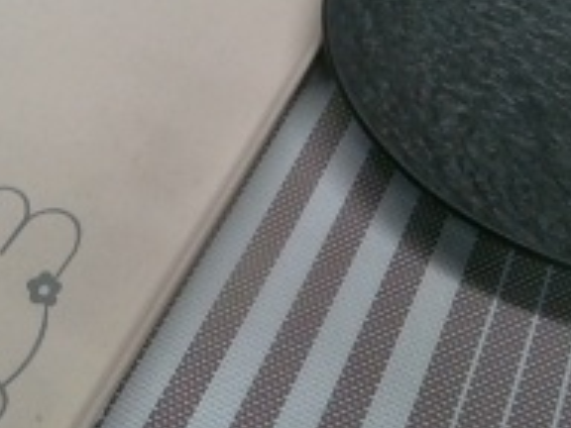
<question>Can you tell how far the surface at (197, 141) is from the camera?
A. 939 mm
B. 243 mm
C. 478 mm</question>
<answer>B.</answer>
<question>How far is the surface at (507, 399) from me, looking through this camera?
A. 118 mm
B. 353 mm
C. 204 mm</question>
<answer>C.</answer>
<question>distance from camera to the surface at (465, 257)?
A. 226 mm
B. 131 mm
C. 76 mm</question>
<answer>A.</answer>
<question>Estimate the camera's range to the surface at (539, 355).
A. 211 mm
B. 426 mm</question>
<answer>A.</answer>
<question>The surface at (382, 84) is how far from the camera?
A. 112 mm
B. 234 mm
C. 489 mm</question>
<answer>B.</answer>
<question>So is the surface at (179, 209) further from the camera than 470 mm, would you say?
A. No
B. Yes</question>
<answer>A.</answer>
